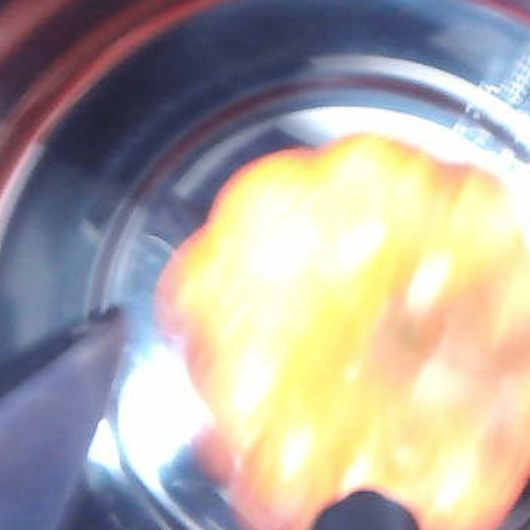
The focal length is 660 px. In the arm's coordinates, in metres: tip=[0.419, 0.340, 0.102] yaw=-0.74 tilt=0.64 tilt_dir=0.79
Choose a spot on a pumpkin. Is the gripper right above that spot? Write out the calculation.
Pumpkin: pixel (374, 335)
Where the gripper would land: (354, 320)
Error right in the picture ≈ 0.003 m
Error up in the picture ≈ -0.004 m
Picture right, in the arm's axes = (cos(yaw), sin(yaw)) = (cos(-0.74), sin(-0.74)) = (0.738, -0.674)
Picture up, in the arm's axes = (-sin(yaw), cos(yaw)) = (0.674, 0.738)
Move = error right × picture right + error up × picture up = 0.003 × (0.738, -0.674) + (-0.004) × (0.674, 0.738) = (0.000, -0.005) m
Goal = tip + move = (0.419, 0.340) + (0.000, -0.005) = (0.419, 0.335) m
Length of the move = √(0.000² + (-0.005)²) = 0.005 m
Lined up (within 0.02 m)? 0.005 < 0.02, so yes
